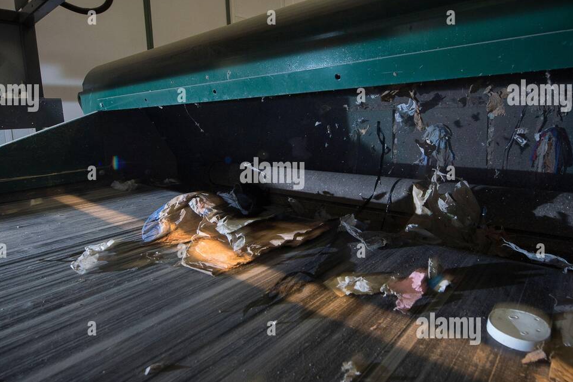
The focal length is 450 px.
Confirm or deny: the round plastic lid at <518, 326> is wider than 40 millimetres.
[A] Yes [B] No
Answer: [A]
Can you tell how far the green metal panel at <411, 58> is from the camera?
[A] 881 millimetres [B] 1796 millimetres
Answer: [A]
